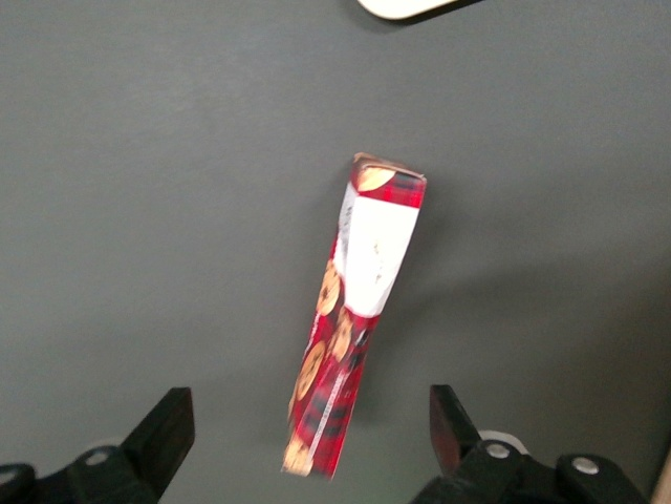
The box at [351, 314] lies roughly 10.1 cm from the fingertips.
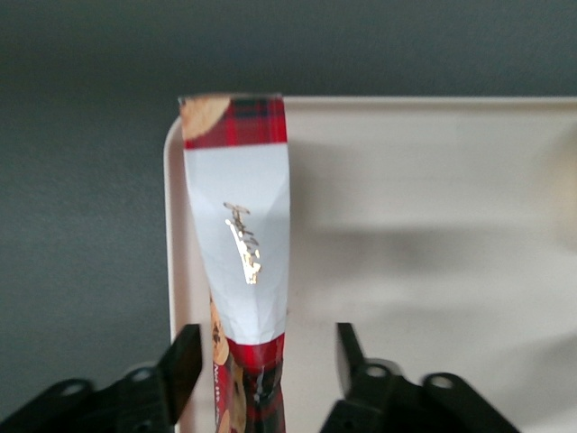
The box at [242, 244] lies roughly 6.1 cm from the fingertips.
